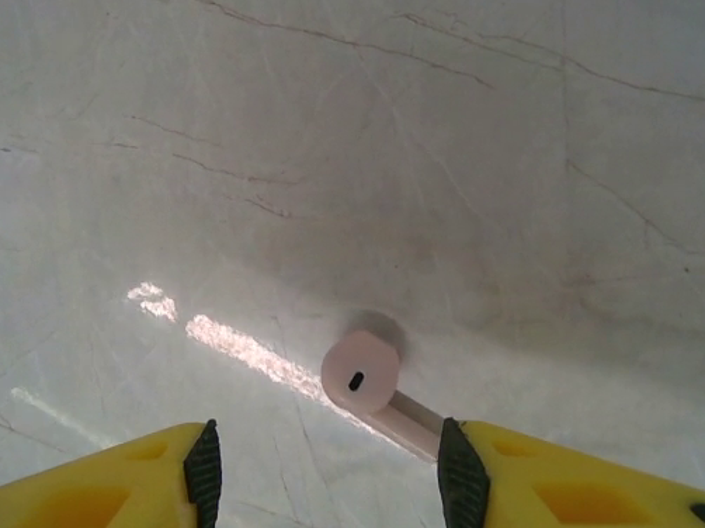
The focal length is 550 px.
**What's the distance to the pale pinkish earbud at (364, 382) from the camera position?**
about 11.2 centimeters

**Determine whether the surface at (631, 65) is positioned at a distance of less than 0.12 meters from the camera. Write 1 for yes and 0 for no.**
1

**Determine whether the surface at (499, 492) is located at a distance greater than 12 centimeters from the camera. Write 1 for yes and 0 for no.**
0

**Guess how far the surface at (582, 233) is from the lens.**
about 10.4 centimeters

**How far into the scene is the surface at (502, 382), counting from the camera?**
about 11.6 centimeters

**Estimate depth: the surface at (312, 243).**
about 11.6 centimeters

